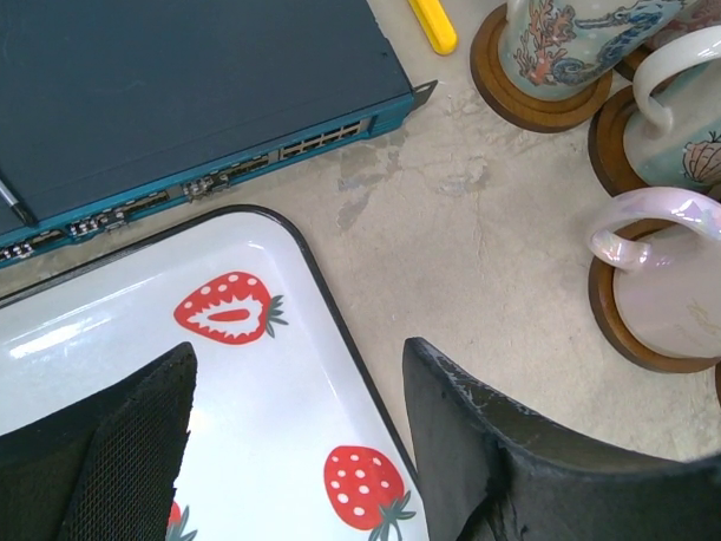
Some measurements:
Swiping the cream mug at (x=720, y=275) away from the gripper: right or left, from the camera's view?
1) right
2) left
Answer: 1
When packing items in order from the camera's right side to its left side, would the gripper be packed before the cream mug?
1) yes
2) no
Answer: 2
